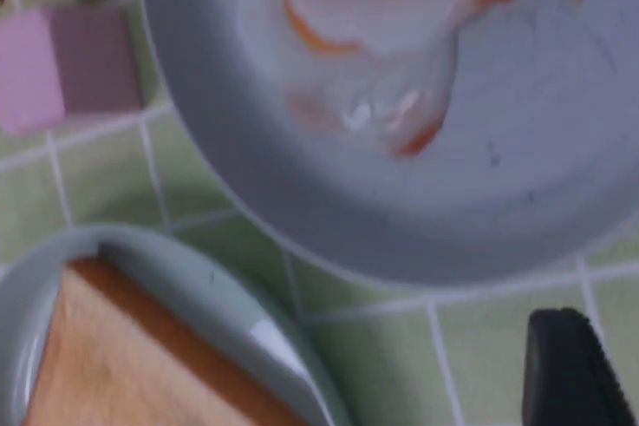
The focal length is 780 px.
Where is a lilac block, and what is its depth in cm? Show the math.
Pixel: (59, 54)
Endpoints: (48, 8), (71, 122)
Size in the image = √((71 - 48)² + (122 - 8)²) = 116 px
Physical size ≈ 3.8 cm
Distance from the camera = focal length × physical size / size in the image = 780 × 3.8 / 116 = 25.6 cm
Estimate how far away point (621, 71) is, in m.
0.208
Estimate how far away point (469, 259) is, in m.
0.221
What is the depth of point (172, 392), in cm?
27.1
